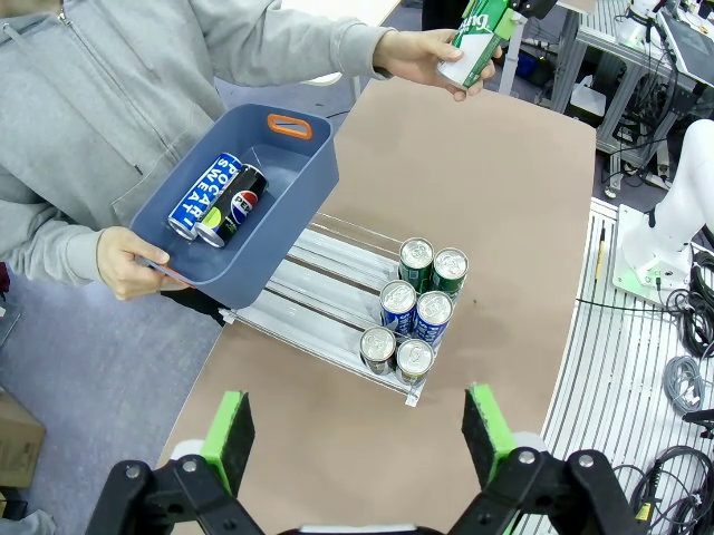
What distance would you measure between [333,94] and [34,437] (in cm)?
251.7

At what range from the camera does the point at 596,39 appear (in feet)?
4.126

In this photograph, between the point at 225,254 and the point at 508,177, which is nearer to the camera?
the point at 225,254

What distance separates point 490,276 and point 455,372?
0.193m

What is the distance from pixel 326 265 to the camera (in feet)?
2.458

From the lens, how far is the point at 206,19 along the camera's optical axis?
1.767 ft

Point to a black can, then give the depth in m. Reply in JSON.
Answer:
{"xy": [237, 204], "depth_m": 0.521}

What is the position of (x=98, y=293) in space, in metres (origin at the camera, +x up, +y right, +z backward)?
(-0.117, -1.352, -1.787)

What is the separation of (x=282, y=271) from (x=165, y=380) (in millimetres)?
1179

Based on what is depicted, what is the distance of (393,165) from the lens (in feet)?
2.772

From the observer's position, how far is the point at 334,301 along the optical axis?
0.718 metres

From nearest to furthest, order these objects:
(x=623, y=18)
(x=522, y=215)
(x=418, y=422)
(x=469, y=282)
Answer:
1. (x=418, y=422)
2. (x=469, y=282)
3. (x=522, y=215)
4. (x=623, y=18)

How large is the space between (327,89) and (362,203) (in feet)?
5.752

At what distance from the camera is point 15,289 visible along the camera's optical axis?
6.079ft

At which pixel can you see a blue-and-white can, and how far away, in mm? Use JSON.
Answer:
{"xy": [204, 195], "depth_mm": 523}

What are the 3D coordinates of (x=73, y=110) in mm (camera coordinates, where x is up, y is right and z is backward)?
(213, -380, -408)

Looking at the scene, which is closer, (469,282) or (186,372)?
(469,282)

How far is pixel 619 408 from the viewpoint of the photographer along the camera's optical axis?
2.313 ft

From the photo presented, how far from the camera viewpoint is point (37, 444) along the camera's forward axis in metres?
1.393
